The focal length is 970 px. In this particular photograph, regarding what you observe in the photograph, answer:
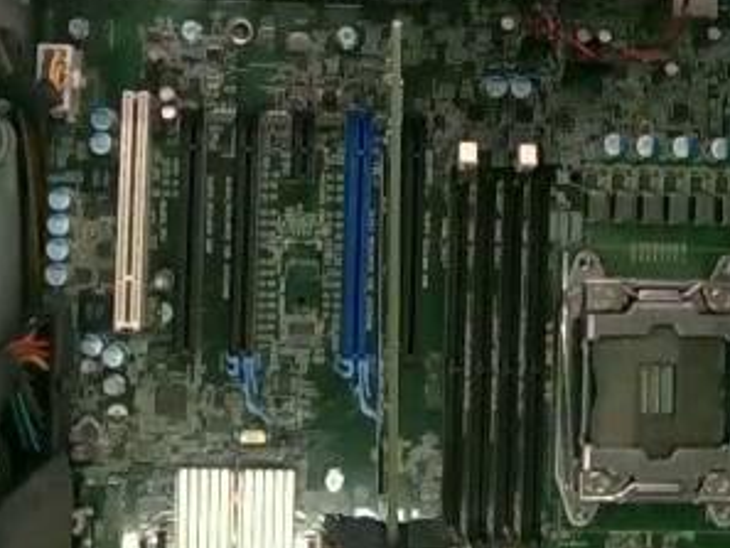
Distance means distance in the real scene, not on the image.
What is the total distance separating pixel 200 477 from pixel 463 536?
9.9 cm

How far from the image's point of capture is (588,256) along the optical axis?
0.370 metres

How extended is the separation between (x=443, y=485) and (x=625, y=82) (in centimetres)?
16.8

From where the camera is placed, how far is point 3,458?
0.970 feet

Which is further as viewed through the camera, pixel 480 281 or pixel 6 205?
pixel 480 281

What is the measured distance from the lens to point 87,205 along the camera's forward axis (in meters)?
0.355

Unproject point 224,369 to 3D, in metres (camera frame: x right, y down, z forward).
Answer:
(-0.052, 0.035, 0.364)

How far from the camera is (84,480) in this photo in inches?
14.23

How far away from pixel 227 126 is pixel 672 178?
0.560 feet

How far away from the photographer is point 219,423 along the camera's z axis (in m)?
0.365

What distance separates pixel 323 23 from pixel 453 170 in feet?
0.244

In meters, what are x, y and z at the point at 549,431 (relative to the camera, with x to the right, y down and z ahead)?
(0.069, 0.058, 0.373)

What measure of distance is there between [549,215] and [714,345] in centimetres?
8.1

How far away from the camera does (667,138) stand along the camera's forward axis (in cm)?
37.1

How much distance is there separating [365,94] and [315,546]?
170 millimetres

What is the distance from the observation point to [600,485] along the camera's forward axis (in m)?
0.372

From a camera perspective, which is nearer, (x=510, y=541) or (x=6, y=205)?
(x=6, y=205)

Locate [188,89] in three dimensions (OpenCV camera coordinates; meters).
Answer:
(-0.066, -0.069, 0.357)

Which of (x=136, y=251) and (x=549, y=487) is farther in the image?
(x=549, y=487)

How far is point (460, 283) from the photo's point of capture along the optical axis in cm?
36.8

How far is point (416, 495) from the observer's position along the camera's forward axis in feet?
1.217
